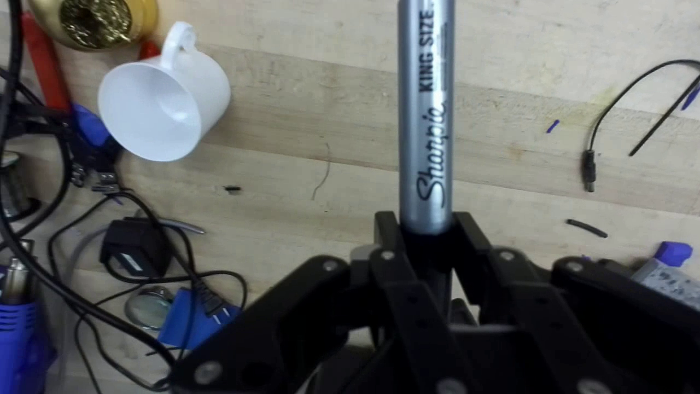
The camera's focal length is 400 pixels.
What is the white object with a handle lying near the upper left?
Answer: It is a white cup.
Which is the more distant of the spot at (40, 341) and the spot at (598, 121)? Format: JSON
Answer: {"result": "spot at (40, 341)"}
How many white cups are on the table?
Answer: Just one
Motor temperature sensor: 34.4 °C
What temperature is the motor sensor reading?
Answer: 34.4 °C
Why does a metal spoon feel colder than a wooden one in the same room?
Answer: Metal conducts heat away from your hand faster than wood does.
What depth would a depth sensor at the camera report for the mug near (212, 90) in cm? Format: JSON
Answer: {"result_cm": 31.8}
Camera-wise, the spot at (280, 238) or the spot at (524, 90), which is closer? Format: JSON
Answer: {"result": "spot at (524, 90)"}
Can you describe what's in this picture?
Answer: A black gripper is holding a marker above a cluttered wooden workbench with a cup, cables and hand tools on it.
